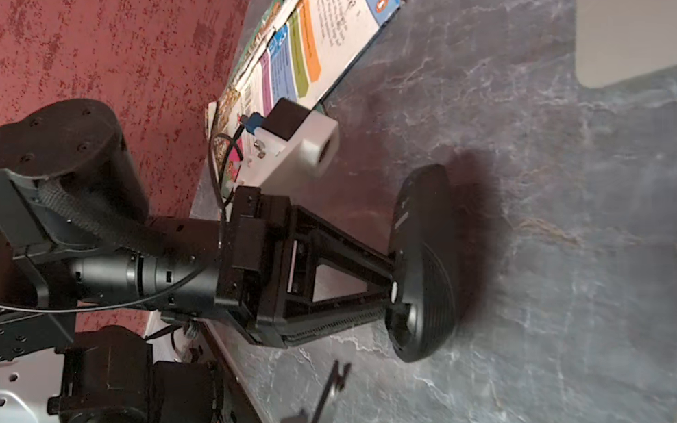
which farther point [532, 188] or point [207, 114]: Point [207, 114]
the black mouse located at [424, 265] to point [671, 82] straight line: 118 millimeters
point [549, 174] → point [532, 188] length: 10 millimeters
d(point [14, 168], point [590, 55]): 262 millimeters
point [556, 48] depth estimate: 244 millimeters
